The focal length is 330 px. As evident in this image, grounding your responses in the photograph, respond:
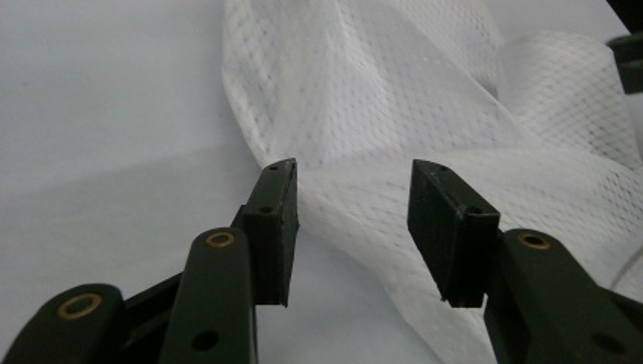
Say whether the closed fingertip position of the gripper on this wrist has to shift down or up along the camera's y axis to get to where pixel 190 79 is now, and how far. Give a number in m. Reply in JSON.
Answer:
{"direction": "up", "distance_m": 0.050}

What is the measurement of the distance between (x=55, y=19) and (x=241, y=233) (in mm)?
145

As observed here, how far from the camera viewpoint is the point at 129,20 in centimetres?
15.3

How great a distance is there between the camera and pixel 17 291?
108 millimetres

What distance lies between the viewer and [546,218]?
0.22 m

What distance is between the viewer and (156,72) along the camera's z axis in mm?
149

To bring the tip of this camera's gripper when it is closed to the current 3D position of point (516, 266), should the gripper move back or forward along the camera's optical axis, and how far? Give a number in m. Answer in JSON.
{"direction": "back", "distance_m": 0.047}

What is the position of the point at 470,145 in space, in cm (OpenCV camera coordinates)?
(9.9, -2.5, 21.7)

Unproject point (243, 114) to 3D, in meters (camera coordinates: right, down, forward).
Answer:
(-0.037, -0.032, 0.157)

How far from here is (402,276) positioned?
0.504 feet

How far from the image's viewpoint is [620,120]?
24.4cm

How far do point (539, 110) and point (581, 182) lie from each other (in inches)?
2.38

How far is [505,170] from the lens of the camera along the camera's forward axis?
0.703 feet

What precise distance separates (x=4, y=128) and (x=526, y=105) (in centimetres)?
29.3

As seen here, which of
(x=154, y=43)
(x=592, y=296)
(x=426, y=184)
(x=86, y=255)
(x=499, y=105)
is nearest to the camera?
(x=592, y=296)

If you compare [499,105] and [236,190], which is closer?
[236,190]

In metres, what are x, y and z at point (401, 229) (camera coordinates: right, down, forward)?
(0.039, 0.023, 0.161)

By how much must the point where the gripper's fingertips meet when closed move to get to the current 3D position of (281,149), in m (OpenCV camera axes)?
(-0.029, -0.018, 0.048)

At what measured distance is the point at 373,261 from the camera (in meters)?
0.15

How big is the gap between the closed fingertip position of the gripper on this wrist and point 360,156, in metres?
0.07

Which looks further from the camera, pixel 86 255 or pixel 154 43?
pixel 154 43

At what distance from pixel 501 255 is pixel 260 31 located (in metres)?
0.16

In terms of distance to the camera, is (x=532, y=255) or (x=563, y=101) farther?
(x=563, y=101)

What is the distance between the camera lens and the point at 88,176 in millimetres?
125

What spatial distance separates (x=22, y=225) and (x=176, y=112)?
0.07 metres

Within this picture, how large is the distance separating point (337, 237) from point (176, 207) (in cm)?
6.9

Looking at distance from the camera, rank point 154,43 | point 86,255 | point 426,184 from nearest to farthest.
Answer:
point 426,184, point 86,255, point 154,43
